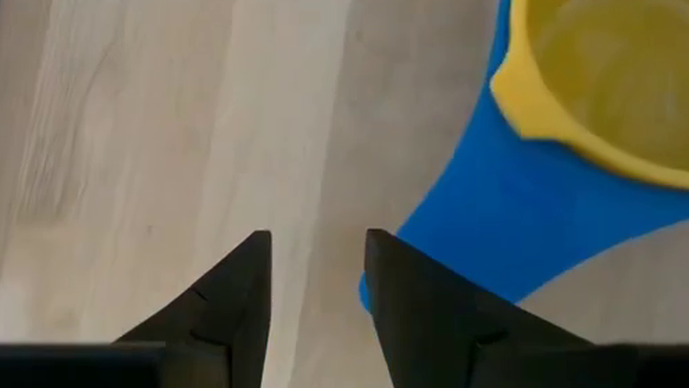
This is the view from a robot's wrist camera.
**Figure out whether the yellow cup located at (604, 85) lies left or right of the hand.**
Right.

**5 centimetres forward along the gripper axis — would that still leave it short of the yellow cup located at (604, 85)? Answer yes or no.**
No.

